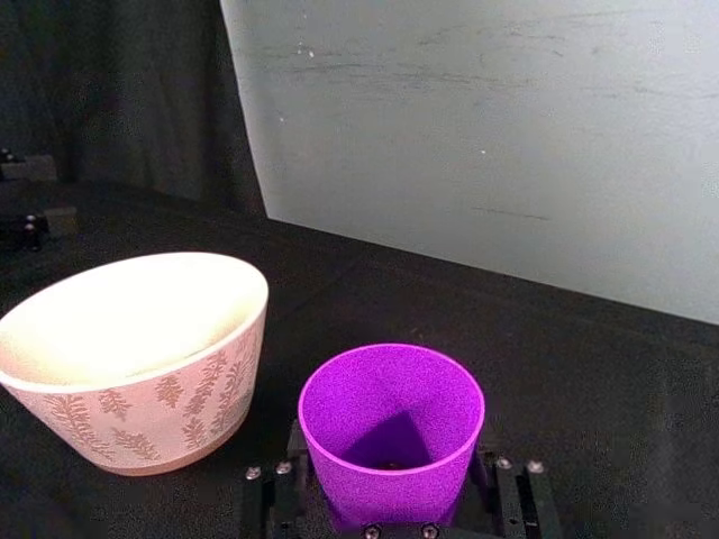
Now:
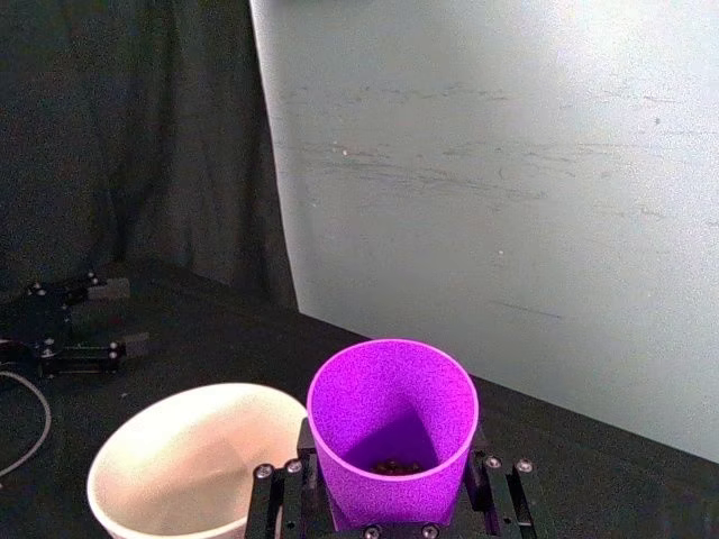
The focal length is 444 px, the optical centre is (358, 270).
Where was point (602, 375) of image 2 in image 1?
[589, 276]
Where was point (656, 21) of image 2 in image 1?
out of view
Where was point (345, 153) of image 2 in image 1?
[312, 54]
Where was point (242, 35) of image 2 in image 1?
out of view
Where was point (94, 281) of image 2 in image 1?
[9, 157]
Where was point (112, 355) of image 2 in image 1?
[29, 227]
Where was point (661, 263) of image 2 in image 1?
[653, 147]
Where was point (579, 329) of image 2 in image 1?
[565, 229]
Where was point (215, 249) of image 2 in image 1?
[177, 172]
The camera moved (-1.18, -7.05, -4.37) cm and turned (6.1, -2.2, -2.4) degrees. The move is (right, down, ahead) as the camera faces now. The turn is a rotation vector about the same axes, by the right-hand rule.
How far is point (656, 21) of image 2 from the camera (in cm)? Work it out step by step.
In image 1: out of view, so can't triangulate
Depth by eye: about 52.3 cm
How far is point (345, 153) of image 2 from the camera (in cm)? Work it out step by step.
In image 1: (312, 54)
Lens distortion: small
Without the rotation = (312, 54) rotated by (-6.1, 2.2, 2.4) degrees = (339, 109)
Shift in y = 109 - 153 = -44 px
Pixels from centre = 109 - 270 = -161 px
Depth = (focal length * move down - pixels from centre * move ahead) / shift = (444 * (-7.05) - (-161) * (-4.37)) / (-44) = (-3130.2 - 703.57) / (-44) = -3833.77 / (-44) = 87.1 cm
